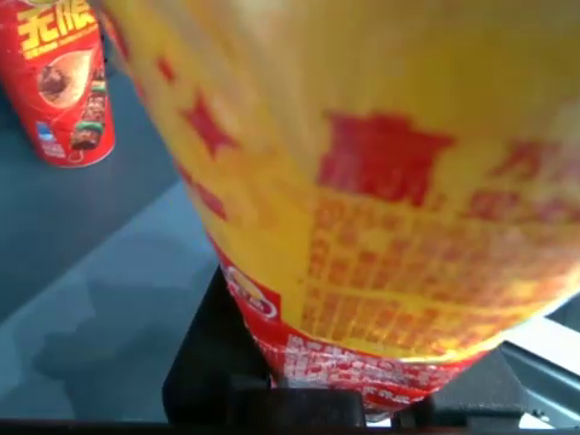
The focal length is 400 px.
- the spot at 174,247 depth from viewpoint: 30 cm
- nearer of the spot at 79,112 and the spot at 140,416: the spot at 140,416
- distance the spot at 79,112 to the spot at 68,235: 9 cm
